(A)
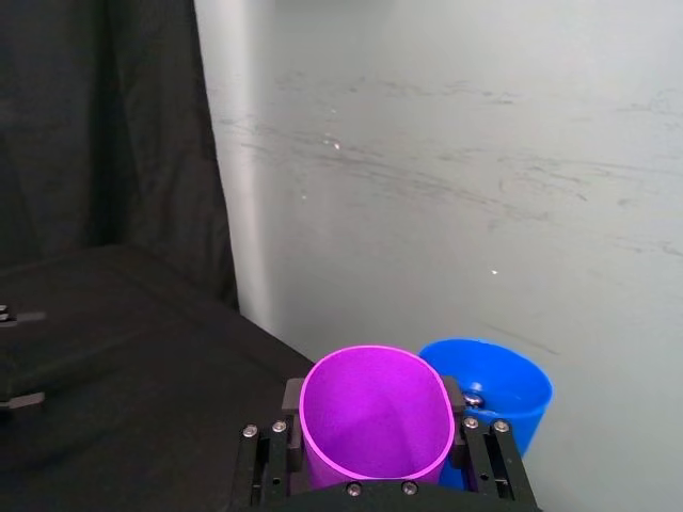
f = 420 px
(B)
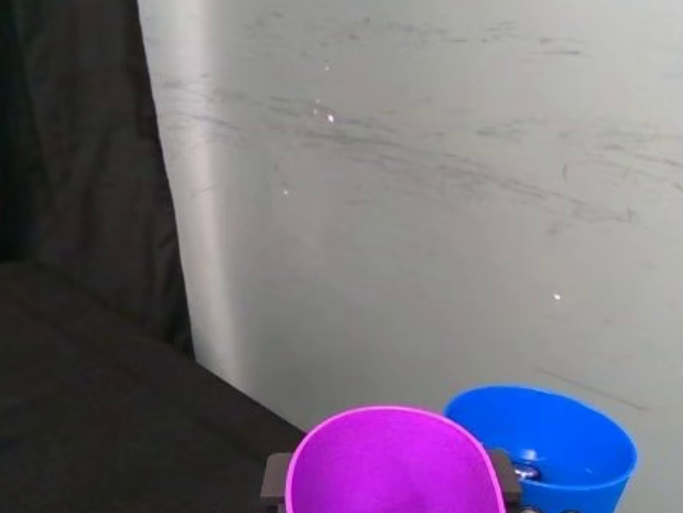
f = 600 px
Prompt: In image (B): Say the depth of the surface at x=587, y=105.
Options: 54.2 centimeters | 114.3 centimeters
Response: 54.2 centimeters

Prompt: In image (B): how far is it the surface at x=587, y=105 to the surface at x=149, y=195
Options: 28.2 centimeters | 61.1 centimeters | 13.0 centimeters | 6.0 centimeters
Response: 61.1 centimeters

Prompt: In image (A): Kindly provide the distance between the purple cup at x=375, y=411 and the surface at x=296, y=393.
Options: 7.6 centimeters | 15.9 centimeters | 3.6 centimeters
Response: 3.6 centimeters

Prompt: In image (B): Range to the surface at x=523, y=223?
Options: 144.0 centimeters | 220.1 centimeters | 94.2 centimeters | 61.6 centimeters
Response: 61.6 centimeters

